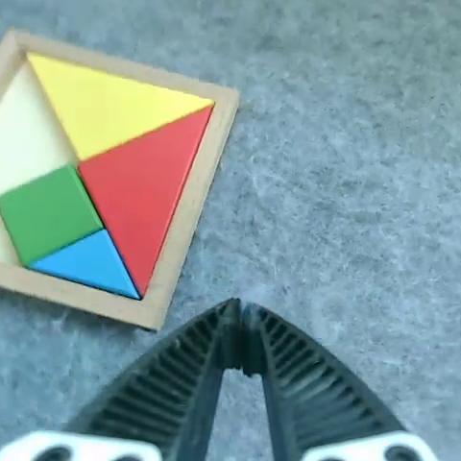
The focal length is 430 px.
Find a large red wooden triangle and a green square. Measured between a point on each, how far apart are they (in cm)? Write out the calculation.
Large red wooden triangle: at (135, 181), depth ≈ 19.2 cm
Green square: at (47, 211), depth ≈ 18.3 cm
Gap across the image ≈ 3.7 cm
Depth gap = 19.2 - 18.3 = 0.9 cm
Distance = sqrt(gap across the image^2 + depth gap^2) = sqrt(3.7^2 + 0.9^2) = 3.8 cm
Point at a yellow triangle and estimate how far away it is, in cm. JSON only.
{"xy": [103, 109], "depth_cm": 20.4}
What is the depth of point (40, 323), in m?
0.178
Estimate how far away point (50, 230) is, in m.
0.181
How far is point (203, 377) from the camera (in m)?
0.095
